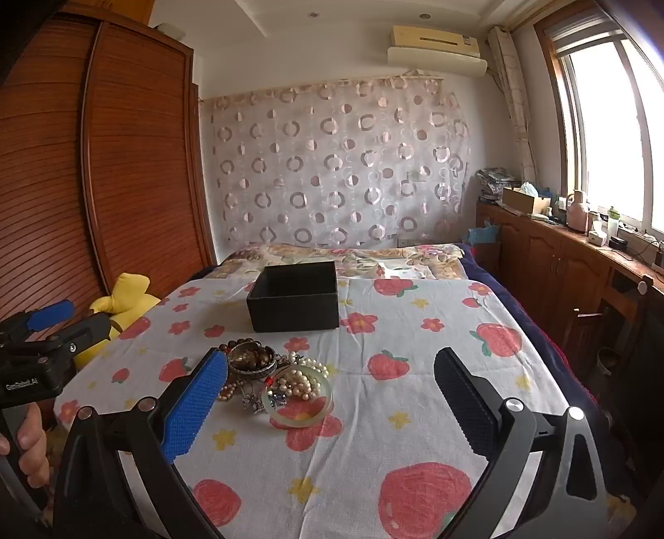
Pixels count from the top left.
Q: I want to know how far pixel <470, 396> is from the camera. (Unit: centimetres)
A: 6.9
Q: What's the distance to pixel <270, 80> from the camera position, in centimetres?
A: 170.2
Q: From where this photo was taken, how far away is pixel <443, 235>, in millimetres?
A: 2091
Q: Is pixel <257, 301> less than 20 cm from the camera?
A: no
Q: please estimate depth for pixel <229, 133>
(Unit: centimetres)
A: 190.3
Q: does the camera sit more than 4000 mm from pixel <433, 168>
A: no
